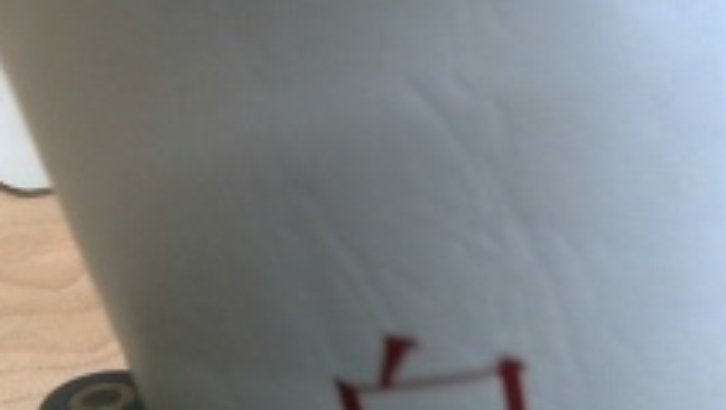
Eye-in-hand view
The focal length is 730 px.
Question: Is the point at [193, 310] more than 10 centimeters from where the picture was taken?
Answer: No

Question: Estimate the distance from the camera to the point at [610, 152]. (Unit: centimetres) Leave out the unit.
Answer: 4.9

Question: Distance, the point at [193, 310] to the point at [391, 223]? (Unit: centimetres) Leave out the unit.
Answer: 1.8

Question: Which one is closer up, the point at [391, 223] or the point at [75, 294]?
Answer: point at [391, 223]

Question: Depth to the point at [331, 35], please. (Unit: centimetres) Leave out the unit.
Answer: 4.7

